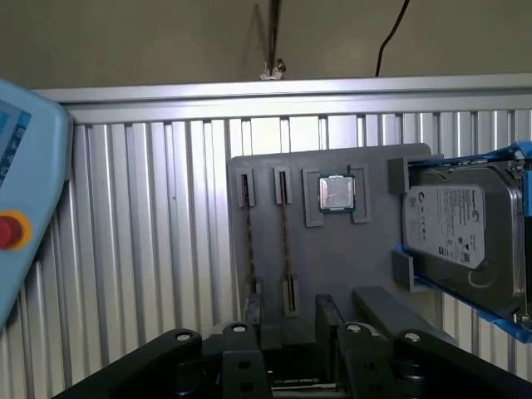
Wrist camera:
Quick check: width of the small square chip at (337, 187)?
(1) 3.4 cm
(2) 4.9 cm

(1) 3.4 cm

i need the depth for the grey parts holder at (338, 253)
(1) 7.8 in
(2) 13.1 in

(2) 13.1 in

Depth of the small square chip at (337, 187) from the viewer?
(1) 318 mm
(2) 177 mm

(1) 318 mm

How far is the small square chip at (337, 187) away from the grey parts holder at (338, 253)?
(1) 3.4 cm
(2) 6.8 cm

(2) 6.8 cm

